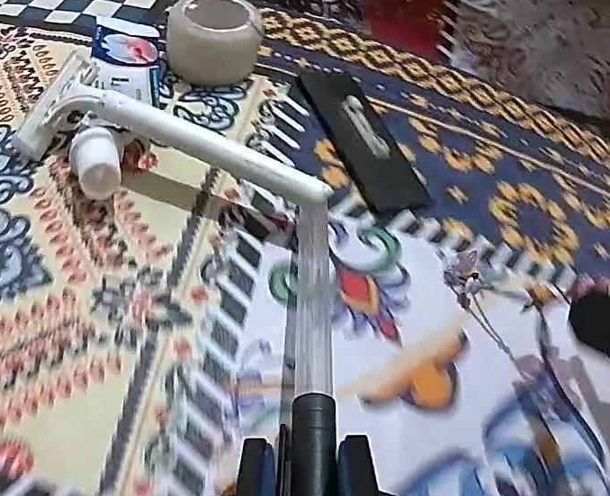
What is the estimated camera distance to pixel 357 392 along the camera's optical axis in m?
0.149

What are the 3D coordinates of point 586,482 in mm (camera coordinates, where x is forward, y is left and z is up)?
(148, -90, -72)

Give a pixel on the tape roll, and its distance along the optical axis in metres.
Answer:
(216, 37), 0.193 metres

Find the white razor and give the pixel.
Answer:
[165, 133]

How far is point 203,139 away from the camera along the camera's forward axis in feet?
0.538

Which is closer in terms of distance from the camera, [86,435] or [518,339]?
[86,435]

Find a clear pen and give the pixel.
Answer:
[310,367]

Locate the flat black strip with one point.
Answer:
(364, 142)

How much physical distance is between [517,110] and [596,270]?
0.308ft

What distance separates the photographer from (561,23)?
12.26 inches

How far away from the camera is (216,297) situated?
6.13 inches

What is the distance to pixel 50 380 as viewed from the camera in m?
0.130

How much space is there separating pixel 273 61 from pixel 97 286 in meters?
0.127

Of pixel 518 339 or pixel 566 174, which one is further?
pixel 566 174

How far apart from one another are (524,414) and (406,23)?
25.6cm

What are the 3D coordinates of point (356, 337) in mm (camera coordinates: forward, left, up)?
(159, -15, -26)

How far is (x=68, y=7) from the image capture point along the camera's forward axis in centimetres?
22.4

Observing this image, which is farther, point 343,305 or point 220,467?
point 343,305

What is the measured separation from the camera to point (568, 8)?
0.311 m

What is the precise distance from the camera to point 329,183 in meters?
0.192

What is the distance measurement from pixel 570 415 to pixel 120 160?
0.165 m
